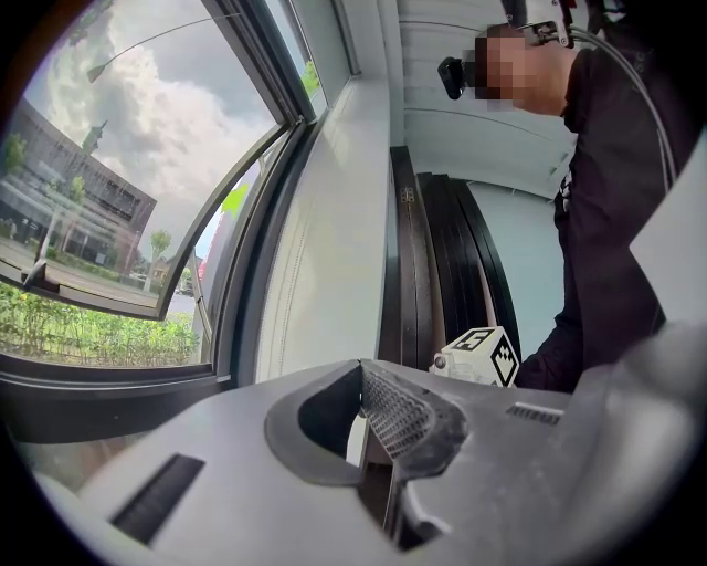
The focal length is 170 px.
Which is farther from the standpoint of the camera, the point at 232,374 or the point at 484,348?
the point at 232,374

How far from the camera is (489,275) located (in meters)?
0.41

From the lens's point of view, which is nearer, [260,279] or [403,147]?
[260,279]

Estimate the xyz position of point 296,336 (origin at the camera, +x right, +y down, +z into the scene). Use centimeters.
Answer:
(-10.9, 10.1, 29.3)

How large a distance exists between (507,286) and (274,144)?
2.761 feet

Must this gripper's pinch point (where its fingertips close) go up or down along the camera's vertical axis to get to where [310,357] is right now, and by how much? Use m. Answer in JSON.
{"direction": "down", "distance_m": 0.080}

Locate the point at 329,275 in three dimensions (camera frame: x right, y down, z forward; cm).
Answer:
(-4.8, -1.3, 31.3)

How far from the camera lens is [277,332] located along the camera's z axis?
0.30 meters

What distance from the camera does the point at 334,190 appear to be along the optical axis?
0.37 metres

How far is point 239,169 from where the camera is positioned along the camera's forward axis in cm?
37.9

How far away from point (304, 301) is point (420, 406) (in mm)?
279

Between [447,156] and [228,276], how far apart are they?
6.460 feet

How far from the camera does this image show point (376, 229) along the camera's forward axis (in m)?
0.32

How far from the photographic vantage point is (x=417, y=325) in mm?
318

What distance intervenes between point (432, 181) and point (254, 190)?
57.9cm

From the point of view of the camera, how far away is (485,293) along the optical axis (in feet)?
1.31

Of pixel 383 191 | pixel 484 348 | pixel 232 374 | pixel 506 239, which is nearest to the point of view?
pixel 484 348

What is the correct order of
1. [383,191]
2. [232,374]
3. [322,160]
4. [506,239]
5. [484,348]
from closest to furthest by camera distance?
1. [484,348]
2. [232,374]
3. [383,191]
4. [322,160]
5. [506,239]

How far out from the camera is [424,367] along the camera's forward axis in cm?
29.1

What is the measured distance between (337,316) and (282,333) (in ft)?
0.38

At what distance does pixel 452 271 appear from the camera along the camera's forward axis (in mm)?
435

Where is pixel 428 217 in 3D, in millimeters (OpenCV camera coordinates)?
(235, -212, 492)

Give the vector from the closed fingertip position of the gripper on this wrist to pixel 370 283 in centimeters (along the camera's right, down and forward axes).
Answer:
(2.0, -5.2, 18.3)

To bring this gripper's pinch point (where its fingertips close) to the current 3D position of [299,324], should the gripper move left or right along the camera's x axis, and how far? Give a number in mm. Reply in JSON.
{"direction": "left", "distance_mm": 111}

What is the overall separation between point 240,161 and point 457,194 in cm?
72.7

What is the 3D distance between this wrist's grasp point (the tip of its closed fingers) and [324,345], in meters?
0.19

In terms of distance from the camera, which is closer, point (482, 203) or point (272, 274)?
point (272, 274)
